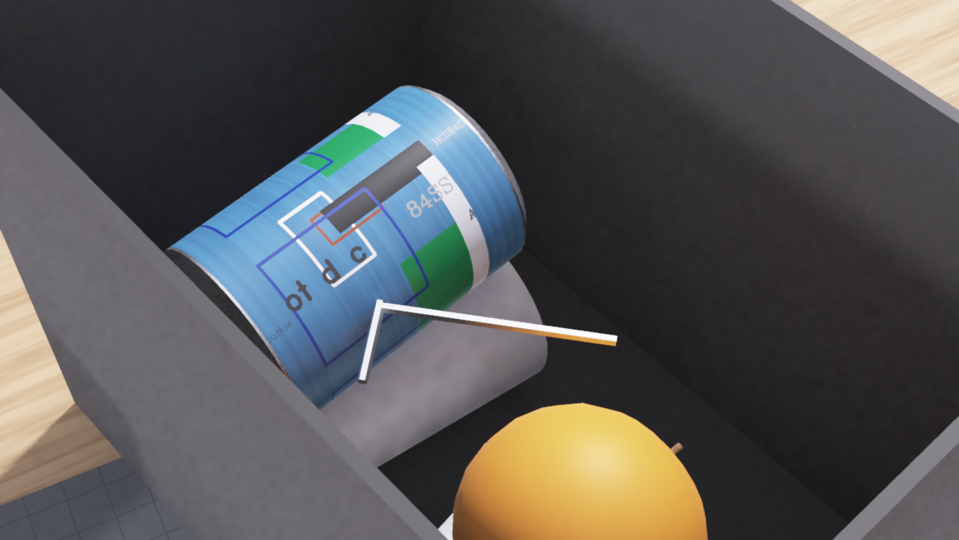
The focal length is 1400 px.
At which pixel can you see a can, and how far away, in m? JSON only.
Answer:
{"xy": [359, 238], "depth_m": 0.454}

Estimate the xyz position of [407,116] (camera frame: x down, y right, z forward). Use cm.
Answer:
(-5.2, -2.5, 47.8)

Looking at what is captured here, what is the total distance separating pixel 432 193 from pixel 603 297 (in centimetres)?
16.5

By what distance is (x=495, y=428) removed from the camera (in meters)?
0.586

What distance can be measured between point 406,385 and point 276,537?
0.101m

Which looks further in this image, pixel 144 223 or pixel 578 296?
pixel 578 296

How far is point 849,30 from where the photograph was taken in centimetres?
73.5

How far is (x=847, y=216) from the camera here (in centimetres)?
45.5

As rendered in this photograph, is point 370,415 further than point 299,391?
Yes

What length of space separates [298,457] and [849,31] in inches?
18.75

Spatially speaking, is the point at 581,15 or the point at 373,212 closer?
the point at 373,212

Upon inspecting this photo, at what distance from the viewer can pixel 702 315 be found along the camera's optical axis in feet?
1.827

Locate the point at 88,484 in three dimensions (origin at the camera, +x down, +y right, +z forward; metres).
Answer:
(0.087, -0.159, 0.572)

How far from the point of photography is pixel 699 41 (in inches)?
18.22

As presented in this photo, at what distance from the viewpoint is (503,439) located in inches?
16.69

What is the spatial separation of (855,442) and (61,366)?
0.314 meters

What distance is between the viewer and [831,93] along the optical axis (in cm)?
42.8

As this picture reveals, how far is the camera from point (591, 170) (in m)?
0.559
